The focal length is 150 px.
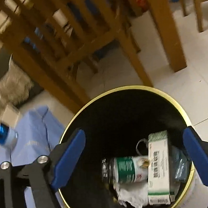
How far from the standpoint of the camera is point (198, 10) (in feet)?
2.301

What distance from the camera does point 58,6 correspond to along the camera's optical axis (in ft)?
1.520

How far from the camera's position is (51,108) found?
130.2cm

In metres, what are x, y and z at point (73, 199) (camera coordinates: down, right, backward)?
(0.169, -0.063, -0.219)

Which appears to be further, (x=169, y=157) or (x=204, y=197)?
(x=204, y=197)

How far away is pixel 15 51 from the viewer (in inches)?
25.28

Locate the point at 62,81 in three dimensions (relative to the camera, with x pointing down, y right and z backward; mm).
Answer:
(-136, -260, -890)

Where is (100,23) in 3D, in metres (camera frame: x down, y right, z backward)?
(-0.341, -0.026, -0.566)

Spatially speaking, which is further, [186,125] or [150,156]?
[150,156]

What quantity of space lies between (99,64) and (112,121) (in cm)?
103.2

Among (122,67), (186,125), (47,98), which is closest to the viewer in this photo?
(186,125)

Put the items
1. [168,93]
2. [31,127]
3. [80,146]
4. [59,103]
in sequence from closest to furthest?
1. [80,146]
2. [31,127]
3. [168,93]
4. [59,103]

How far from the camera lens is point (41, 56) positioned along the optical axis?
762 mm

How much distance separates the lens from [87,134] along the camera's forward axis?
31.6cm

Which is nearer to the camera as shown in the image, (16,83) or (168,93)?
(168,93)

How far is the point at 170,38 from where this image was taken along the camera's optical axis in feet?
1.999

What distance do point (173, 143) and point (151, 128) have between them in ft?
0.209

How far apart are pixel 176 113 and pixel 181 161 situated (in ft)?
0.499

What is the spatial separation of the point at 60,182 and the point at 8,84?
1.898 meters

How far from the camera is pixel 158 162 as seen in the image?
0.272 metres

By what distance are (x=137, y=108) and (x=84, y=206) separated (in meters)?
0.224

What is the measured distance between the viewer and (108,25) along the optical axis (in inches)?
22.19

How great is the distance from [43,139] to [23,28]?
1.665ft
